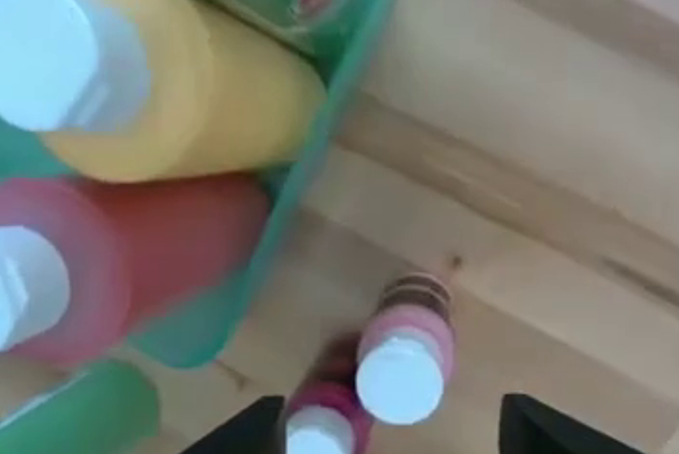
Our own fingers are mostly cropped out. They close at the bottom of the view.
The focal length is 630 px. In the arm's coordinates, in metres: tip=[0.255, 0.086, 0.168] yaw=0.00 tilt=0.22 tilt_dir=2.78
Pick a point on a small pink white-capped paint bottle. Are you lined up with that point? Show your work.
Small pink white-capped paint bottle: at (404, 366)
Going straight down, the gripper lands at: (455, 251)
Offset right in the image: about -0.009 m
Offset up in the image: about -0.018 m
Image right, in the arm's axes = (cos(yaw), sin(yaw)) = (cos(0.00), sin(0.00)) = (1.000, 0.000)
Image up, in the arm's axes = (-sin(yaw), cos(yaw)) = (0.000, 1.000)
Move = offset right * image right + offset up * image up = -0.009 * (1.000, 0.000) + (-0.018) * (0.000, 1.000) = (-0.009, -0.018) m
Target = tip + move = (0.255, 0.086) + (-0.009, -0.018) = (0.246, 0.068) m
Length of the move = sqrt((-0.009)^2 + (-0.018)^2) = 0.02012 m
Lined up (within 0.02 m)? 0.02012 >= 0.02, so no
